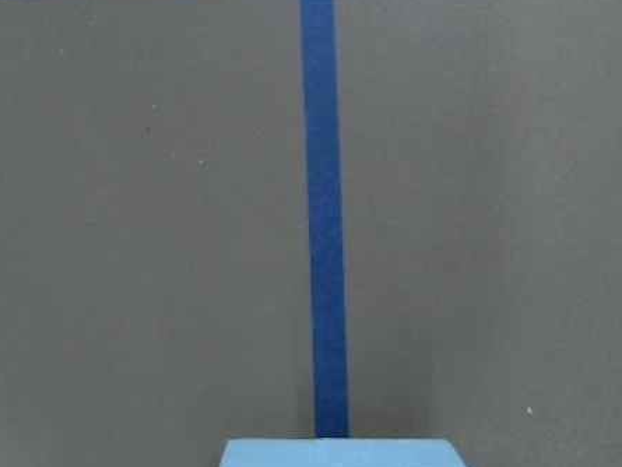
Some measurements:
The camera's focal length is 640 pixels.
<question>Distance from the spot at pixel (311, 73) to the spot at pixel (115, 399)?
[1] 4.5 inches
[2] 9.7 inches</question>
<answer>[1] 4.5 inches</answer>
<question>How far does the camera sit from the spot at pixel (331, 406)?
[1] 3.7 inches
[2] 15.1 inches
[3] 7.5 inches
[4] 1.9 inches</question>
<answer>[3] 7.5 inches</answer>
<question>Depth to the spot at pixel (475, 460), please.
[1] 3.1 inches
[2] 7.5 inches
[3] 4.8 inches</question>
<answer>[2] 7.5 inches</answer>
<question>I'd like the distance from the camera to the spot at pixel (311, 73).
[1] 3.6 inches
[2] 7.5 inches</question>
<answer>[2] 7.5 inches</answer>
<question>From this vantage point, how far off is the spot at pixel (494, 420)?
[1] 2.9 inches
[2] 7.5 inches
[3] 12.1 inches
[4] 4.6 inches</question>
<answer>[2] 7.5 inches</answer>
<question>Checking: how far is the spot at pixel (120, 448) from my camera right now?
[1] 3.5 inches
[2] 7.6 inches</question>
<answer>[2] 7.6 inches</answer>
<question>What's the camera depth reading for the spot at pixel (115, 399)?
[1] 7.5 inches
[2] 15.4 inches</question>
<answer>[1] 7.5 inches</answer>
